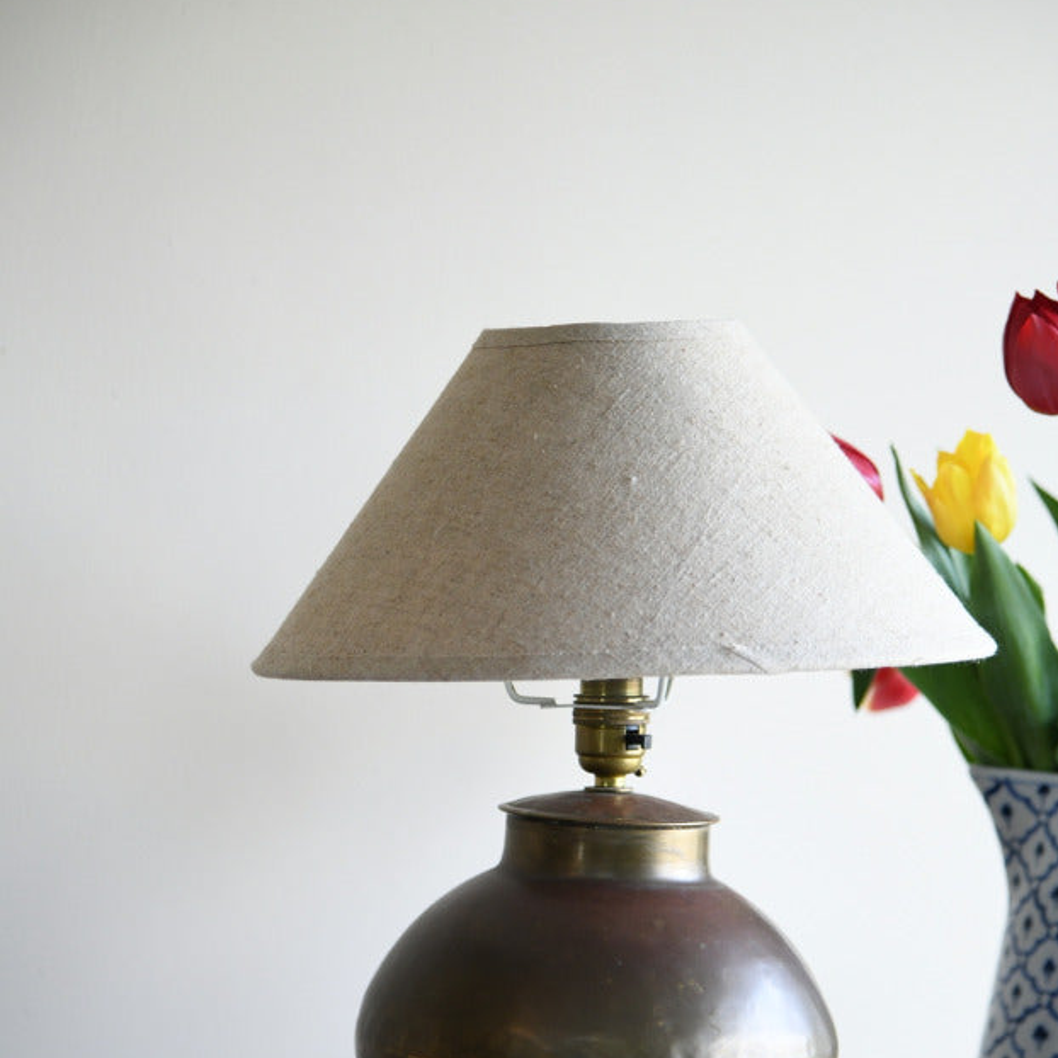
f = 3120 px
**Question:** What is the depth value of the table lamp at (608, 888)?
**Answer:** 1.45 metres

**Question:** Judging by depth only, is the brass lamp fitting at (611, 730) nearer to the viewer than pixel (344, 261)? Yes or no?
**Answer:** Yes

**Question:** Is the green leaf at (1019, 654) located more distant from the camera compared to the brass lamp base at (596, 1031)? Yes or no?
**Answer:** Yes

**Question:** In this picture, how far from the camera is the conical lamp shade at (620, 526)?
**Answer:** 1.37 metres

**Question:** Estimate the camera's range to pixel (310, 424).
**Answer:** 1.73 metres

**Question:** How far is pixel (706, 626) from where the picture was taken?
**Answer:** 1.34 metres

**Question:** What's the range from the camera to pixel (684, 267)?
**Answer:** 1.81 metres

